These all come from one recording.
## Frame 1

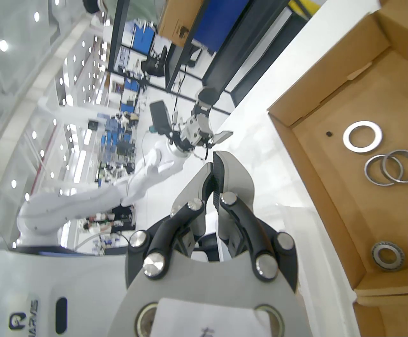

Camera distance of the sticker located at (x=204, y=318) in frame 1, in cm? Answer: 4.4 centimeters
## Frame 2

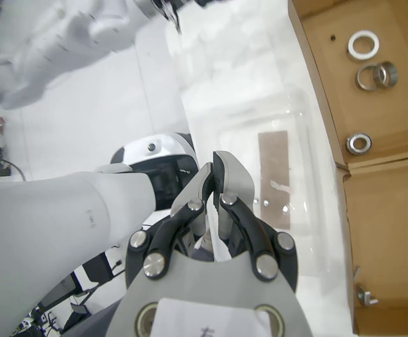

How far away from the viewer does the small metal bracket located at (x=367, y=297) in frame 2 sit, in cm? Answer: 26.7 centimeters
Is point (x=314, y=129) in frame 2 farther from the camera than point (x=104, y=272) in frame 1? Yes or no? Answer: no
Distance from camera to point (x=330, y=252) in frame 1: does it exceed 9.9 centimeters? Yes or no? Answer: yes
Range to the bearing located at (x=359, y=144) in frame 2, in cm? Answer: 26.5 centimeters
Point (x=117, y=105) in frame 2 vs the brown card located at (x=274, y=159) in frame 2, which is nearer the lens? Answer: the brown card located at (x=274, y=159) in frame 2
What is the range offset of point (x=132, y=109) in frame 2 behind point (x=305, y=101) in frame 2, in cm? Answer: 98.5 centimeters
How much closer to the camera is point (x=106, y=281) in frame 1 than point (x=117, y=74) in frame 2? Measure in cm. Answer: 93.9 centimeters
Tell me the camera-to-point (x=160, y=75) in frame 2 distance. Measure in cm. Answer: 116.6 centimeters
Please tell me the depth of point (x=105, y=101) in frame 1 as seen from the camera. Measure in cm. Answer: 422.1 centimeters
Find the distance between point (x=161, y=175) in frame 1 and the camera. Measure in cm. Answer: 44.7 centimeters
